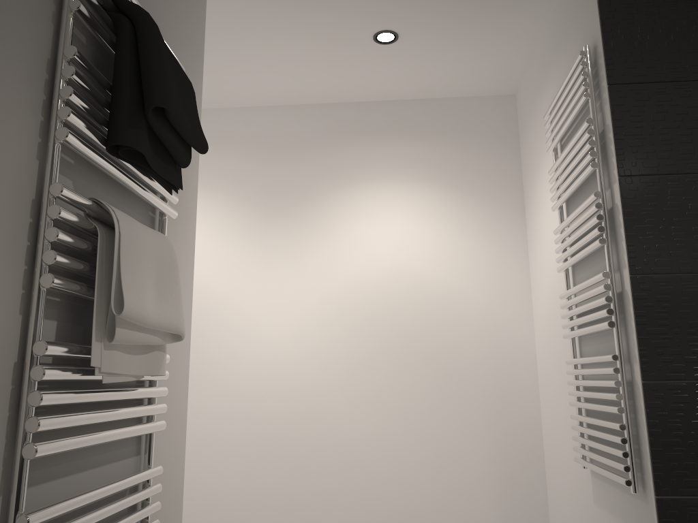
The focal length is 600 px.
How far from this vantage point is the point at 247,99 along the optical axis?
3062 mm

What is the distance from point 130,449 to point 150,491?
0.30 ft

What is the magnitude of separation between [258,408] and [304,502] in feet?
1.51

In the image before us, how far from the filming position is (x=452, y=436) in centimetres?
270

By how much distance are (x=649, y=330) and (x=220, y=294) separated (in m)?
1.95

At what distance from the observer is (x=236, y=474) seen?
274 centimetres

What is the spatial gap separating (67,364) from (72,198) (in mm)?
274

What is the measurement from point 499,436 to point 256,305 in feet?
4.16

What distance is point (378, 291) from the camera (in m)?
2.87

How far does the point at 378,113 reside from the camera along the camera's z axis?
3.07 meters

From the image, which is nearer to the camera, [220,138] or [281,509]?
[281,509]

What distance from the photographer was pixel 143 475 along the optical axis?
116 cm

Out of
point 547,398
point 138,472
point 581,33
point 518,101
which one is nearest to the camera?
point 138,472

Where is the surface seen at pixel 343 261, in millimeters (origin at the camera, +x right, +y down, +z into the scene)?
(-28, 98, 2918)

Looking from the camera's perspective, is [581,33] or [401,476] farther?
[401,476]

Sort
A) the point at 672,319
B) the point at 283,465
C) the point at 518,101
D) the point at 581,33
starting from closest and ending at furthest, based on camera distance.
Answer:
the point at 672,319 → the point at 581,33 → the point at 283,465 → the point at 518,101

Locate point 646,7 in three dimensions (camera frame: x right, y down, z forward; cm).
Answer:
(88, -70, 180)

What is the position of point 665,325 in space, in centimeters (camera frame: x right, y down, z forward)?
(83, 22, 159)

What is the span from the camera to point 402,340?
2.81 meters

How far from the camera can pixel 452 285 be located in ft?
9.35

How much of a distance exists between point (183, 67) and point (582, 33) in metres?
1.29

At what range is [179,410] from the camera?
4.86 feet
